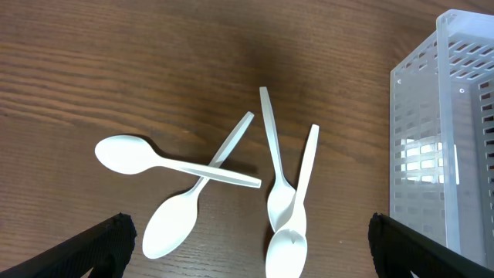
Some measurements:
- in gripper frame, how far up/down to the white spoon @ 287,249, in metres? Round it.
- 0.12 m down
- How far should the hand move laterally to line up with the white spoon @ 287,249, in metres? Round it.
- 0.04 m to the right
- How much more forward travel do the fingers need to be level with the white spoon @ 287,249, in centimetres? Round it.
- 9 cm
